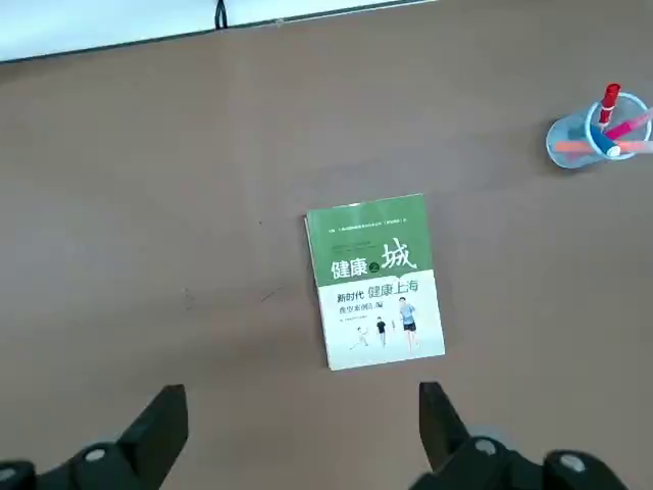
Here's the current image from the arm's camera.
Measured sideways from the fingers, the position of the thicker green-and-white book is 3.1 inches to the right.
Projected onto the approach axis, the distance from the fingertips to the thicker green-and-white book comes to 16.8 inches.
